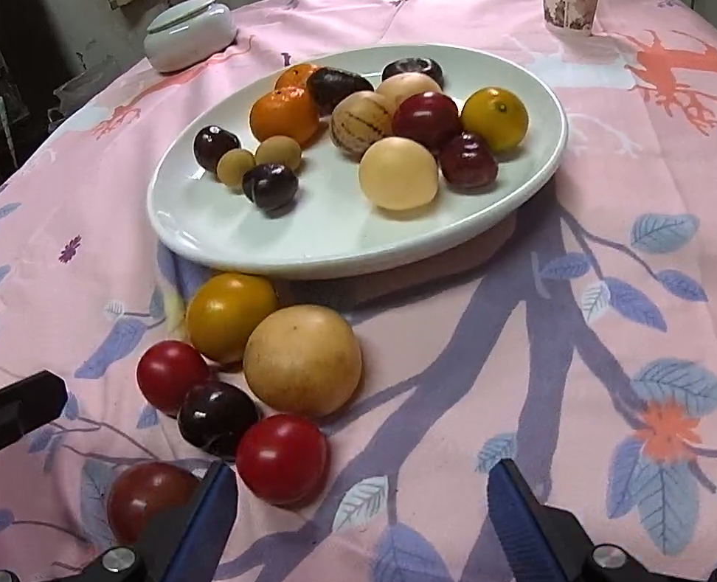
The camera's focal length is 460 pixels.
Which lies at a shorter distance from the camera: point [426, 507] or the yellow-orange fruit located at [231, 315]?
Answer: Point [426, 507]
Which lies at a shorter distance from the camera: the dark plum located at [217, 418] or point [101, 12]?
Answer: The dark plum located at [217, 418]
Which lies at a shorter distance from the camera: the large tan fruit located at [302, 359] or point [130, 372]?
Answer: The large tan fruit located at [302, 359]
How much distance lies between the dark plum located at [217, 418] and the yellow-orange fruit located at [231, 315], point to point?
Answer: Approximately 4.5 centimetres
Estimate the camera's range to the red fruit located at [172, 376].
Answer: Approximately 17.1 centimetres
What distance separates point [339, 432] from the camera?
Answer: Approximately 16.6 centimetres
